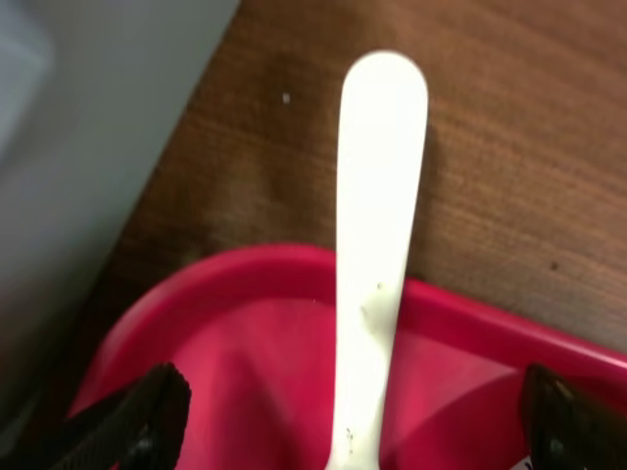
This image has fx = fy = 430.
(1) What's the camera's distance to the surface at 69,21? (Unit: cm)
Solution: Around 7.4 cm
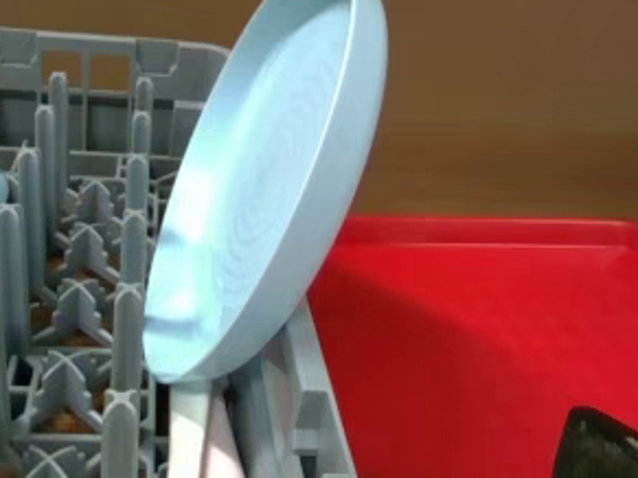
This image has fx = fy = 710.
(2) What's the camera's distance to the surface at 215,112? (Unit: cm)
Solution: Around 36.2 cm
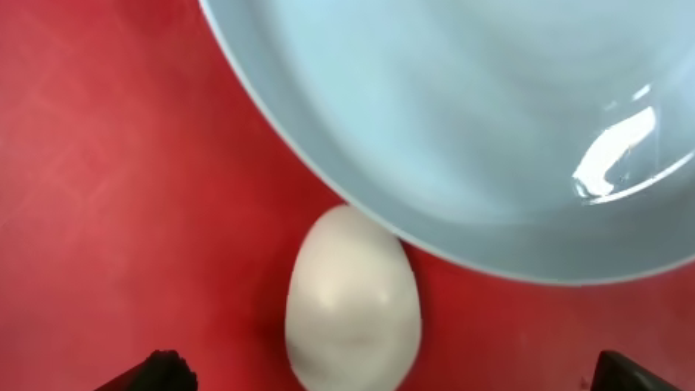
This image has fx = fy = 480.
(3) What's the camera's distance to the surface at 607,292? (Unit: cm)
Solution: Around 13.7 cm
